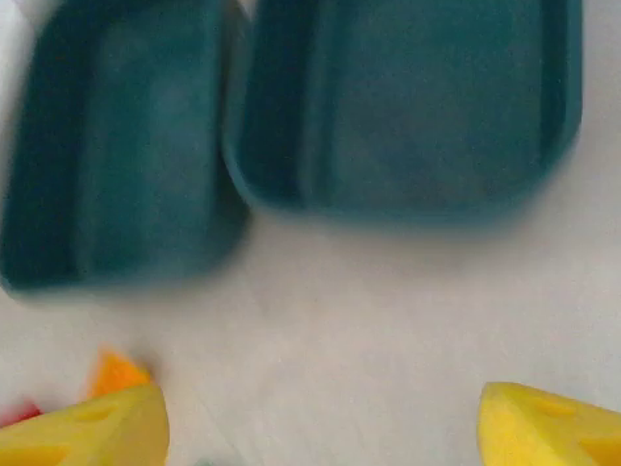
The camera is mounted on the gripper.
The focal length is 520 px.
what depth is the point at (183, 16) at
In m, please. Answer: 0.39
Determine whether the point at (308, 425) or the point at (596, 333) is closer to the camera. Answer: point at (596, 333)
Where along the depth axis is the point at (117, 315), counting from the camera (m)? Answer: 0.35
Compare the point at (322, 107) with the point at (244, 9): which one is closer to the camera? Answer: point at (322, 107)
Find the distance between the point at (179, 374) and the camera. In m, please. Answer: 0.31
Distance of the point at (244, 9) relative to the point at (322, 107) (m)? Answer: 0.12
Could you work out the distance between the point at (308, 425) and the point at (183, 16) (m)? Answer: 0.31
